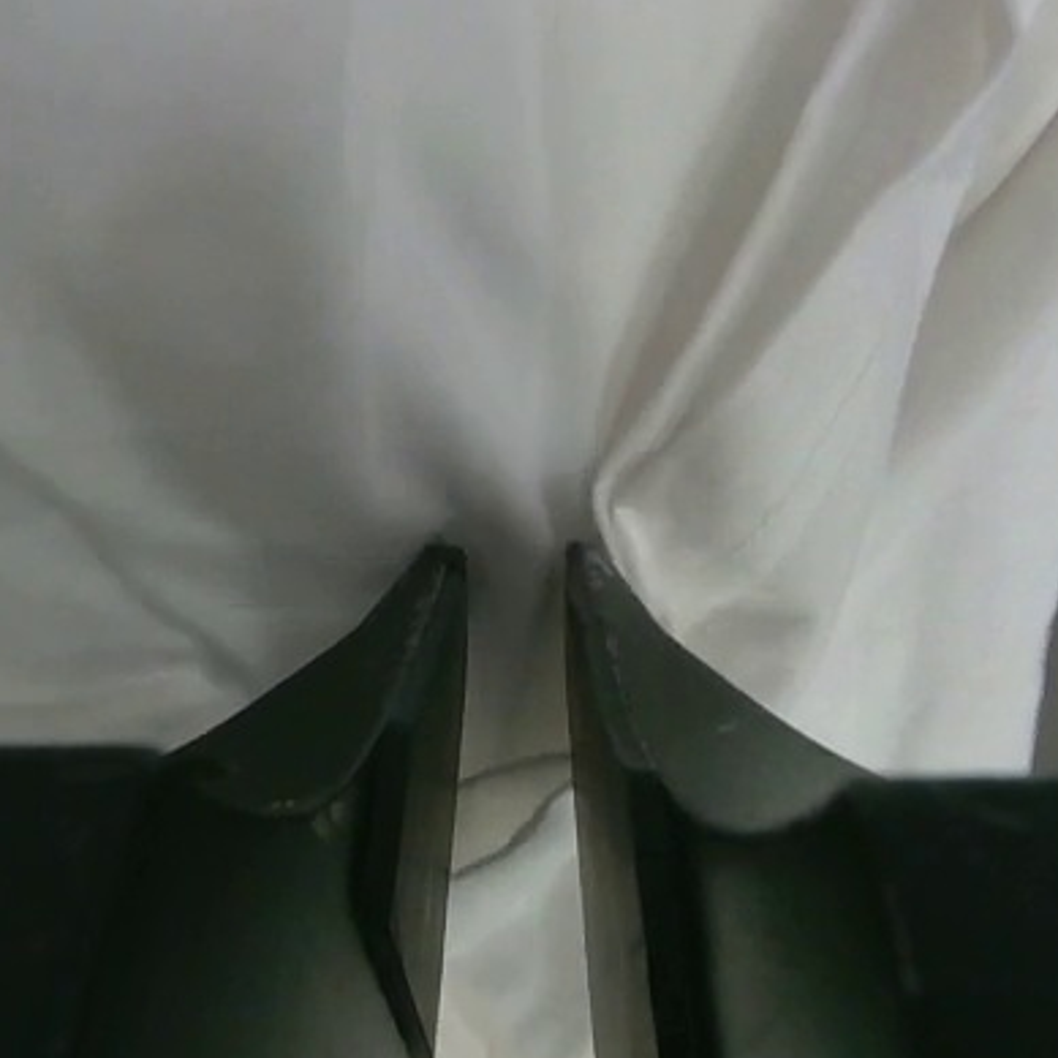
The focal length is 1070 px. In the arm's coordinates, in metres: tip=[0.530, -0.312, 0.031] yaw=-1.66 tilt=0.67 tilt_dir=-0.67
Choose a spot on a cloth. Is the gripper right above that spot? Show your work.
Cloth: at (178, 199)
Going straight down, the gripper lands at: (510, 568)
Error right in the picture: about -0.041 m
Error up in the picture: about 0.054 m
Picture right, in the arm's axes = (cos(yaw), sin(yaw)) = (cos(-1.66), sin(-1.66)) = (-0.089, -0.996)
Picture up, in the arm's axes = (-sin(yaw), cos(yaw)) = (0.996, -0.089)
Move = error right * picture right + error up * picture up = -0.041 * (-0.089, -0.996) + 0.054 * (0.996, -0.089) = (0.057, 0.036) m
New position = tip + move = (0.530, -0.312) + (0.057, 0.036) = (0.587, -0.276) m
Distance to move = sqrt(0.057^2 + 0.036^2) = 0.067 m
Lined up (within 0.02 m)? 0.067 >= 0.02, so no
